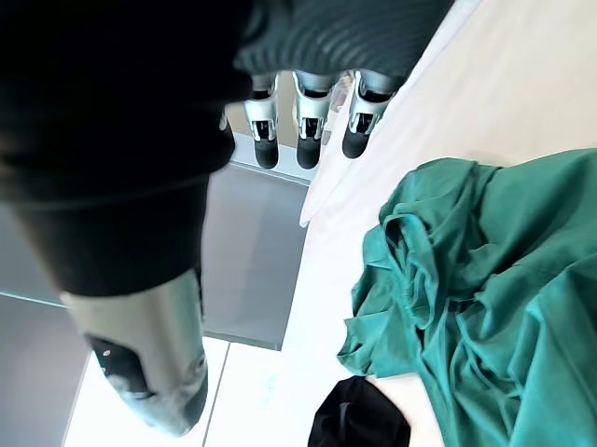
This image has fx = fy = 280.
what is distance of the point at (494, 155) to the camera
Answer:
~278 millimetres
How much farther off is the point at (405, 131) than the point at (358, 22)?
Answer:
~441 millimetres
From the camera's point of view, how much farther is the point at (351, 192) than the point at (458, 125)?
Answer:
~366 millimetres
